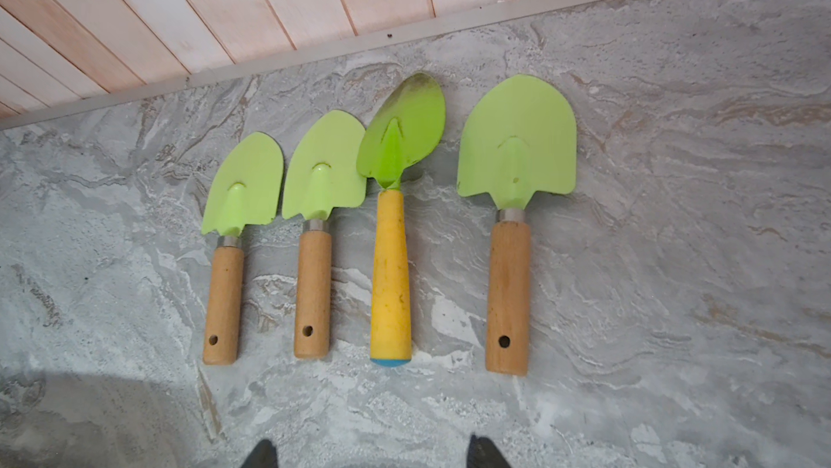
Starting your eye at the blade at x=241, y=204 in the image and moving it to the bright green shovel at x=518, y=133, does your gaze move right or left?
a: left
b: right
b
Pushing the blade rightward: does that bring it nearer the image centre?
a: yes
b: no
a
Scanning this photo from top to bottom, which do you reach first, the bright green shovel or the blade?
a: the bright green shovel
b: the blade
a
